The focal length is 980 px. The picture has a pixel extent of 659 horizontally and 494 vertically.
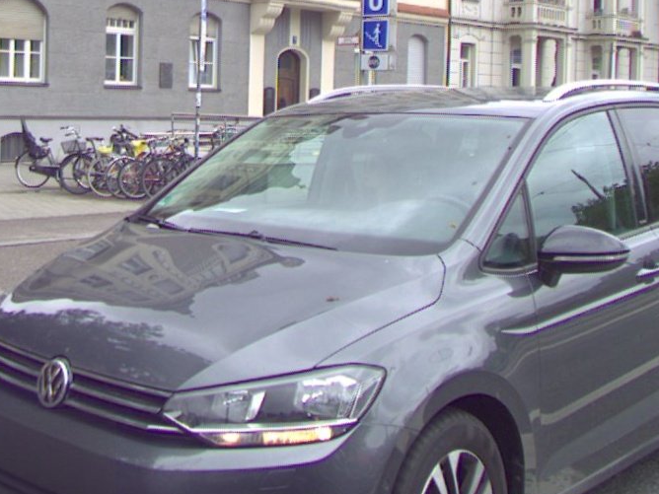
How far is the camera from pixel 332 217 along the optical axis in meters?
5.08

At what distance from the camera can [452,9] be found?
37917 mm

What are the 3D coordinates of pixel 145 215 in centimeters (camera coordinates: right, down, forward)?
(-78, -12, 414)

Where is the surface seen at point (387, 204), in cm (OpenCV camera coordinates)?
(26, -20, 495)

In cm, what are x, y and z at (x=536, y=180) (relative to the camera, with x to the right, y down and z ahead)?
(69, -23, 362)

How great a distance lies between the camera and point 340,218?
499 centimetres

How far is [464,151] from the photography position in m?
5.95

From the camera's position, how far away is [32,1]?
23.0m

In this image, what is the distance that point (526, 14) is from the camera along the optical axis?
135 ft

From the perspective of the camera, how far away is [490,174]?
3.61 metres

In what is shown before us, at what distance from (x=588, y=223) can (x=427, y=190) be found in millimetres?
879

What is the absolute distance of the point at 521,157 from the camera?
11.7 ft

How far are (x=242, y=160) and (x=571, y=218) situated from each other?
1.37 m

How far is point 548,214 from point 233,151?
4.32 ft

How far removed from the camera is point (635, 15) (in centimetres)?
4813
